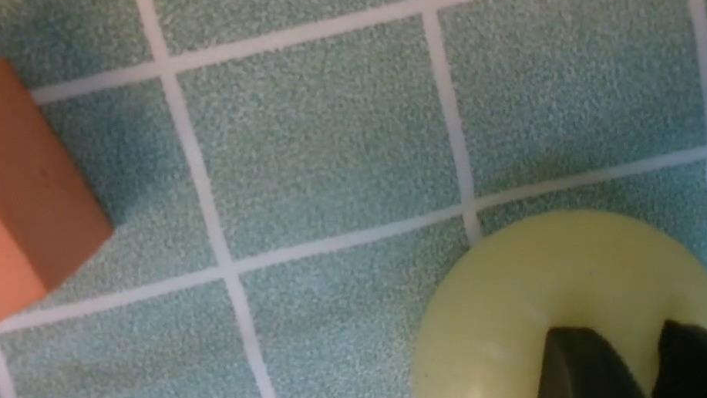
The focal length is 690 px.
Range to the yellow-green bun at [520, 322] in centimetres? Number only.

11.1

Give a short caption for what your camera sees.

Yellow round object and orange block on checked cloth

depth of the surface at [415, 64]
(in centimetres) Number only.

12.7

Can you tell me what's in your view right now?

I see a smooth, rounded yellowish object by my dark gripper fingers and part of an orange block on the left, both on a teal cloth with a white grid.

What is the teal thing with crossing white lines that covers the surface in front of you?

Cloth

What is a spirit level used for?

It is used to check whether a surface is perfectly horizontal or vertical.

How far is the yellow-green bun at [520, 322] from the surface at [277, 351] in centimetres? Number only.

5.1

